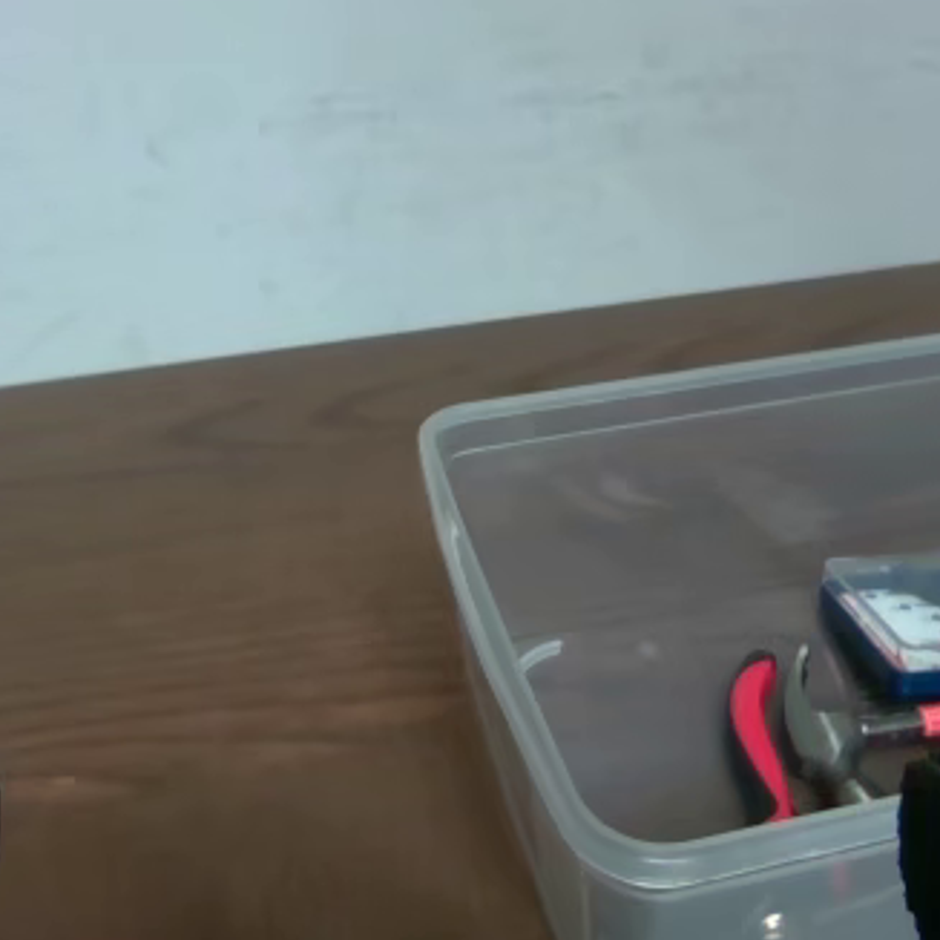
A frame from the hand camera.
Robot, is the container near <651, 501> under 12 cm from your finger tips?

no

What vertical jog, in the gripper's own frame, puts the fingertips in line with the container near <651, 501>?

down by 10.2 cm

